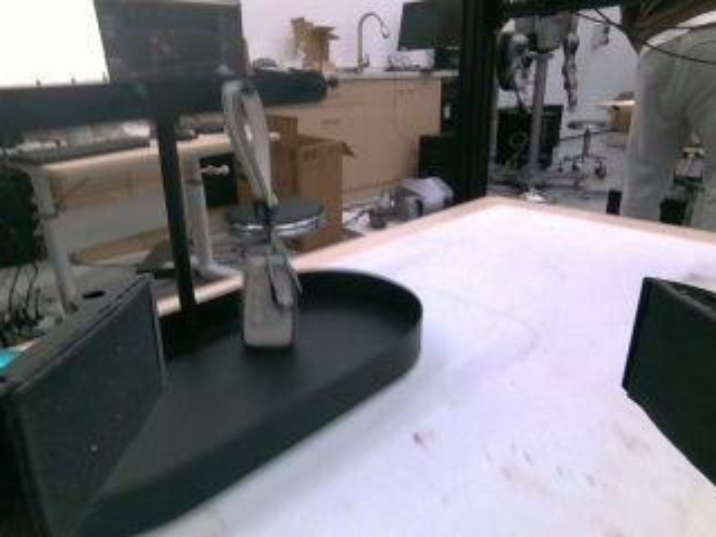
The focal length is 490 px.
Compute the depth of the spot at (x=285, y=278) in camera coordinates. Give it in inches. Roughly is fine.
14 inches
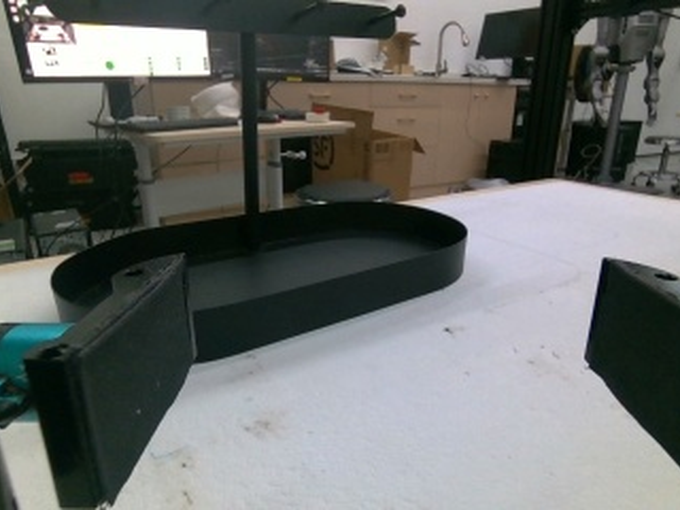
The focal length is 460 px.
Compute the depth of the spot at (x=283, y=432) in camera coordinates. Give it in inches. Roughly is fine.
8 inches
